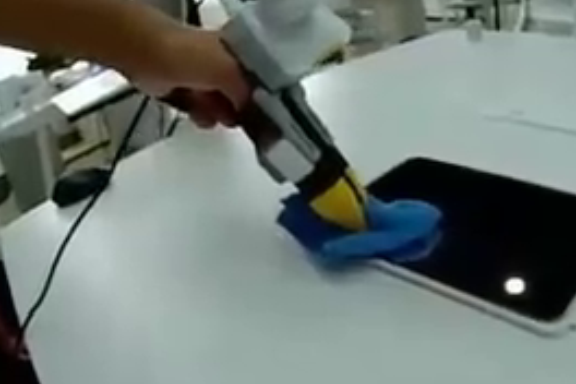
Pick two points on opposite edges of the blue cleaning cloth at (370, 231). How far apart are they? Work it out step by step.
Physical size ≈ 11.8 cm
Endpoints: (286, 229), (439, 233)
Apparent size = sqrt((439 - 286)^2 + (233 - 229)^2) = 153 px
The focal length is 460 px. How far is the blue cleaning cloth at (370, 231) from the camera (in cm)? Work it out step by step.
Depth = focal length * physical size / apparent size = 460 * 11.8 / 153 = 35.5 cm
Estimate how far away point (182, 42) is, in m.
0.28
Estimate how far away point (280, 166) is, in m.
0.31
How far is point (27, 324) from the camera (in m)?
0.35
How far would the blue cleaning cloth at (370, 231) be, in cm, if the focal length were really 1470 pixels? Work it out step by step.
Depth = focal length * physical size / apparent size = 1470 * 11.8 / 153 = 113.4 cm
